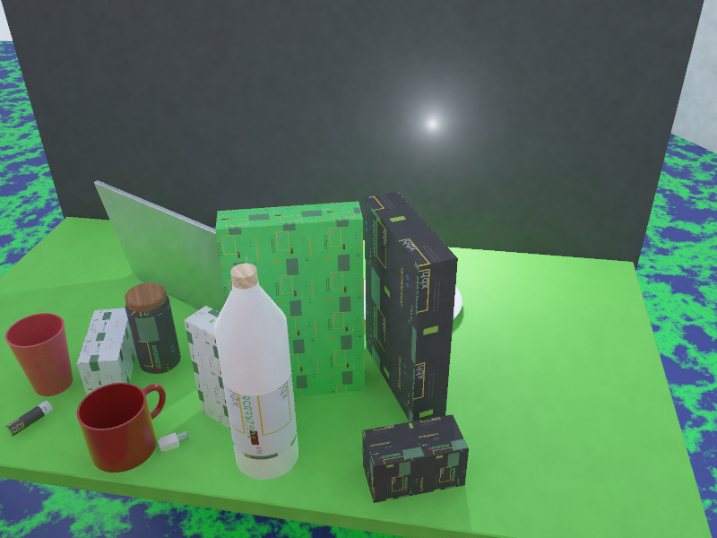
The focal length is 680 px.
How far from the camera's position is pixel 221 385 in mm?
955

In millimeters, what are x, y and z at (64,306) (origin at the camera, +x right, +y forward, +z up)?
(-544, 1264, -69)

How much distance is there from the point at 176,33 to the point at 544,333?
86.3cm

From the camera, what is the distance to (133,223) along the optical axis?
1.194 m

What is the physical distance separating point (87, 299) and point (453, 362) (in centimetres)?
68.9

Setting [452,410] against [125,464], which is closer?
[125,464]

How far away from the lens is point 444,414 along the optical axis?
1.011m

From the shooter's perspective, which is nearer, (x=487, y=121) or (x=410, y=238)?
(x=410, y=238)

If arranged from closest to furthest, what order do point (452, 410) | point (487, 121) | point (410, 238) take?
point (410, 238), point (452, 410), point (487, 121)

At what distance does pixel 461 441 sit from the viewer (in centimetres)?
88.3

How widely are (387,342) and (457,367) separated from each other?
0.481 feet

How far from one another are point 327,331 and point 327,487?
216mm

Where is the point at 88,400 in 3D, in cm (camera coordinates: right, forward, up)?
(-37.5, 94.9, -18.2)

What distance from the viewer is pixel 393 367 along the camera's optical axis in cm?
102.8

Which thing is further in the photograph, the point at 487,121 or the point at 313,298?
the point at 487,121

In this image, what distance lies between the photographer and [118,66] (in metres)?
1.330

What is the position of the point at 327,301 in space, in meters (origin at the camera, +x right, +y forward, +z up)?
(-0.044, 0.964, -0.046)

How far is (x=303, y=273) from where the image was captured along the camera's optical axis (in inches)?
36.74

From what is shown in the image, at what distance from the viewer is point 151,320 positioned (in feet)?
3.415

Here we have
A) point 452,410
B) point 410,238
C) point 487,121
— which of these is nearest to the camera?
point 410,238

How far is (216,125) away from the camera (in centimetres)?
136.2

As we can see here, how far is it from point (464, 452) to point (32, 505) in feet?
4.736

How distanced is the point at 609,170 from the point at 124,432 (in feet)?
3.107
